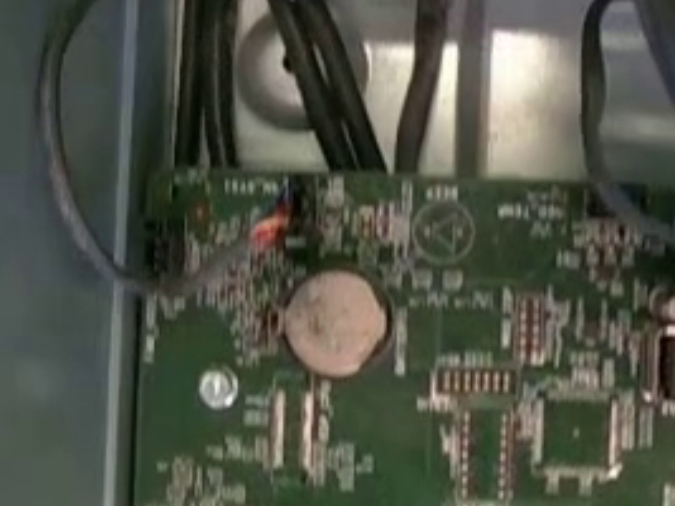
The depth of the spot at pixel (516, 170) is 213 millimeters.
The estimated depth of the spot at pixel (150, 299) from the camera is 211 millimeters.
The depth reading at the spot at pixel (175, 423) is 209 millimeters.
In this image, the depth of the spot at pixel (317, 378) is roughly 205 millimeters.
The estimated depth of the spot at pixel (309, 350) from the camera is 200 millimeters.
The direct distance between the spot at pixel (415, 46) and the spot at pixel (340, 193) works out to 39 millimeters.
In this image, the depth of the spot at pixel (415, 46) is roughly 218 millimeters.
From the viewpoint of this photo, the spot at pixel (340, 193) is 206 millimeters away.
